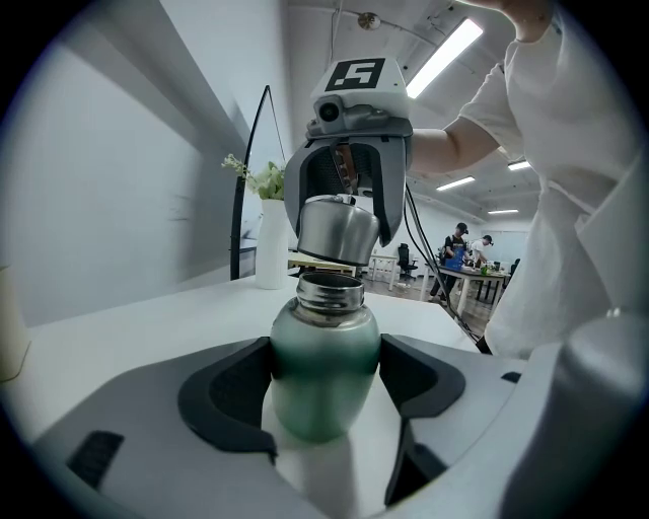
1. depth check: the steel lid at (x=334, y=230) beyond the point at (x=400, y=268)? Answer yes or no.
no
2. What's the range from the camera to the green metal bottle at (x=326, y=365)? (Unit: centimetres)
7.5 cm
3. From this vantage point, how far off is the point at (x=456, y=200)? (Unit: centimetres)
474.2 cm
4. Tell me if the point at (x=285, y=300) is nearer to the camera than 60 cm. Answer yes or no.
yes
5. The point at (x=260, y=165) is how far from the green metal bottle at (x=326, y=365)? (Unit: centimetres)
98.8 cm
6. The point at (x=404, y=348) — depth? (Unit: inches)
3.0 in
